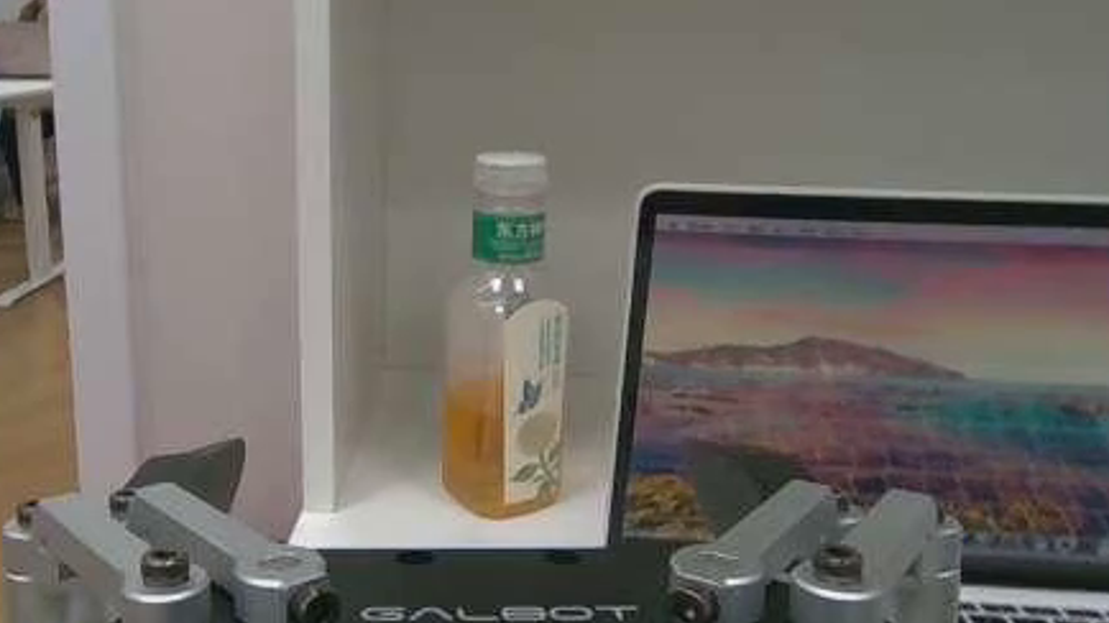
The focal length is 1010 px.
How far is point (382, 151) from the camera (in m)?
0.734
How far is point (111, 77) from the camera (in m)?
0.777
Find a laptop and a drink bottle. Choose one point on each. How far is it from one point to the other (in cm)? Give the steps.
Laptop: at (949, 422), depth ≈ 45.5 cm
Drink bottle: at (507, 343), depth ≈ 54.2 cm
Offset across the image ≈ 19.6 cm
Depth offset = 54.2 - 45.5 = 8.7 cm
Distance = sqrt(offset across the image^2 + depth offset^2) = sqrt(19.6^2 + 8.7^2) = 21.4 cm
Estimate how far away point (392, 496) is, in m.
0.595
